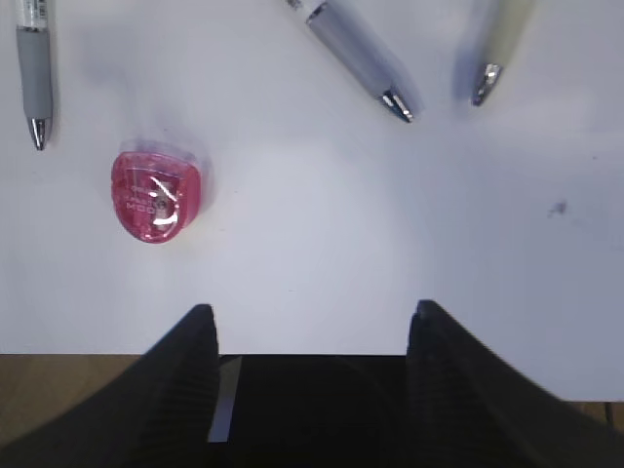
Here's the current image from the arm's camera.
Query: If you stretched a string from the pale green pen at pixel (497, 44) straight to the sharpener at pixel (157, 195), how long would it be? In inches, please. Answer in a sentence.
Result: It's about 6.1 in.
Query: Measure the width of the sharpener from the image. In inches, please. Tell me briefly.
Result: 1.5 in wide.
